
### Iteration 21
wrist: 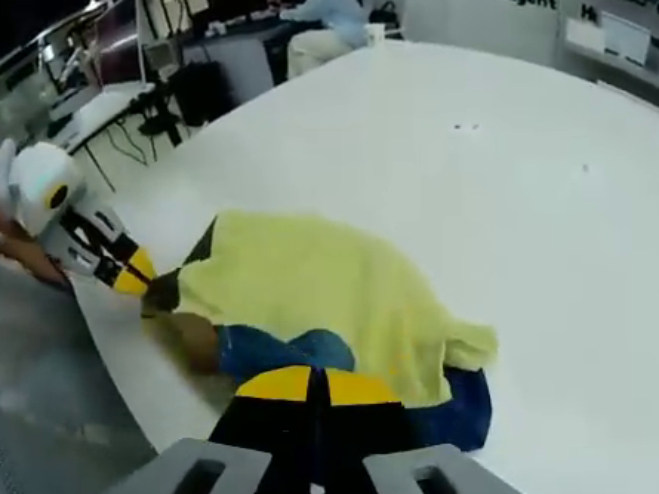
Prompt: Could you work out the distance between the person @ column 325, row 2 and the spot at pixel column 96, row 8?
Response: I get 540.6 cm.


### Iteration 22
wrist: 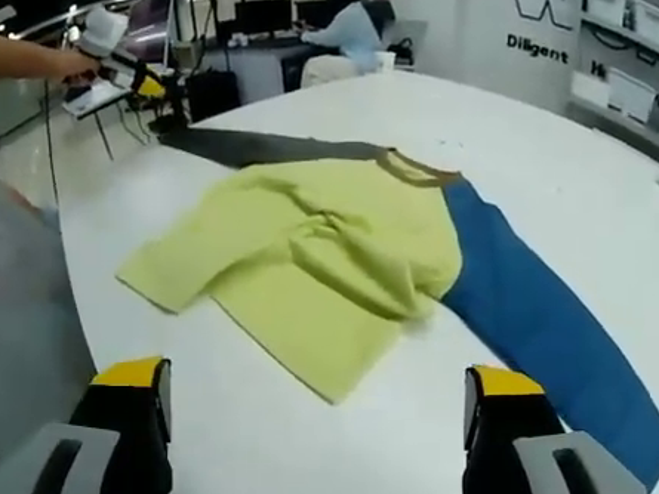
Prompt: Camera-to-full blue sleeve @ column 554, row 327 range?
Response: Roughly 22.9 cm from the viewpoint.

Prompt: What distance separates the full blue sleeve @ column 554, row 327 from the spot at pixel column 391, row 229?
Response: 19.5 cm or so.

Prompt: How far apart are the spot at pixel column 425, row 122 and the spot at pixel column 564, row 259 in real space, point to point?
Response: The distance is about 42.3 cm.

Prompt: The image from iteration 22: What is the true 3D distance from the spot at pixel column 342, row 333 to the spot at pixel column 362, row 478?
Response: They're about 11.6 cm apart.


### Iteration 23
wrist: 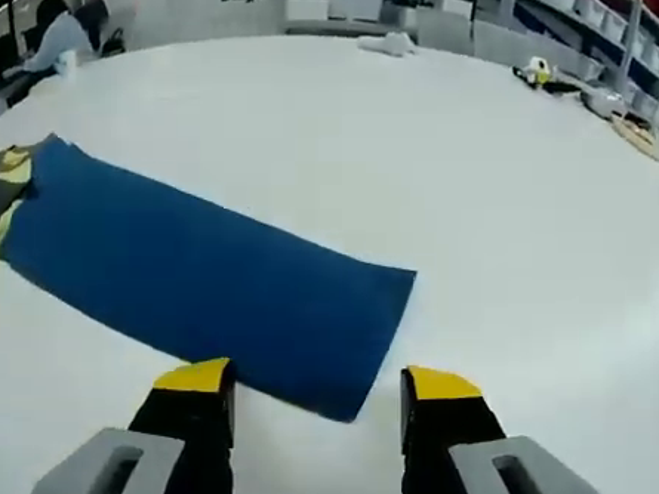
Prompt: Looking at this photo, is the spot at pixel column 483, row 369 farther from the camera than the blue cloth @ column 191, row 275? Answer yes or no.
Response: No

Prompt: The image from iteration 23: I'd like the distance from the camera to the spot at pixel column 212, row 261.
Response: About 17.4 cm.

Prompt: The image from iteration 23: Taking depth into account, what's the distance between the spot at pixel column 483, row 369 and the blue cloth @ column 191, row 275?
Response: Estimated: 16.4 cm.

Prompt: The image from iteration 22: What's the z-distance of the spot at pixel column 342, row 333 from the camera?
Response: It's 24.4 cm away.

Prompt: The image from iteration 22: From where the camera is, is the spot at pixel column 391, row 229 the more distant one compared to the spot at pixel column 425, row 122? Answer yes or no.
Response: No

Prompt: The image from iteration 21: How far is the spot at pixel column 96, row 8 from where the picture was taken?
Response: Depth: 329.2 cm.

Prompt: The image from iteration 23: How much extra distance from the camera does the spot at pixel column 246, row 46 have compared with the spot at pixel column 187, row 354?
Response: It's 52.8 cm farther away.

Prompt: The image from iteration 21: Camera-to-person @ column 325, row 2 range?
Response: About 160.4 cm.

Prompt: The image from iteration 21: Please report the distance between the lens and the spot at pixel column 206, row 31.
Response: 204.6 cm from the camera.

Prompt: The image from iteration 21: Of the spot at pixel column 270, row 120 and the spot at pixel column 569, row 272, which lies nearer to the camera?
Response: Pretty sure it's the spot at pixel column 569, row 272.

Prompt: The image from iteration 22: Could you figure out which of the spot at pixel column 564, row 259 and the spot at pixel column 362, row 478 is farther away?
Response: My answer is the spot at pixel column 564, row 259.

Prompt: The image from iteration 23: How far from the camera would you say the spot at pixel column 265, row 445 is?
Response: Around 10.9 cm.

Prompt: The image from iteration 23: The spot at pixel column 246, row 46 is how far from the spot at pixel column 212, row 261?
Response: My estimate is 72.5 cm.

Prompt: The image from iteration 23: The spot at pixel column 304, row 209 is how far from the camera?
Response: Somewhere near 21.4 cm.

